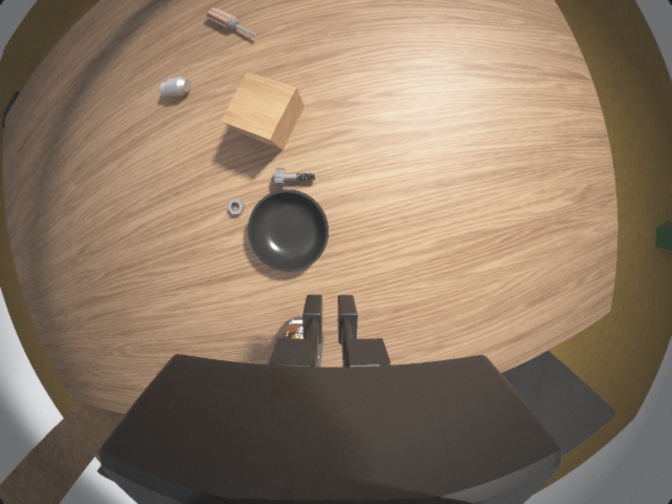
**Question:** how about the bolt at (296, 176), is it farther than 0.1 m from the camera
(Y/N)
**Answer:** Y

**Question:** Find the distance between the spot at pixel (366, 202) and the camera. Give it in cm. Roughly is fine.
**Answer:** around 27 cm

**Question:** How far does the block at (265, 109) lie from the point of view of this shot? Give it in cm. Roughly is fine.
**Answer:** around 20 cm

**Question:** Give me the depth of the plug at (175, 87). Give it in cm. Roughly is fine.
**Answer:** around 22 cm

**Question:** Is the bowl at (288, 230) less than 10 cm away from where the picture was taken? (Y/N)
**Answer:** N

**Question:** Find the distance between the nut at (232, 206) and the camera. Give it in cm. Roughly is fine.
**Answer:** around 27 cm

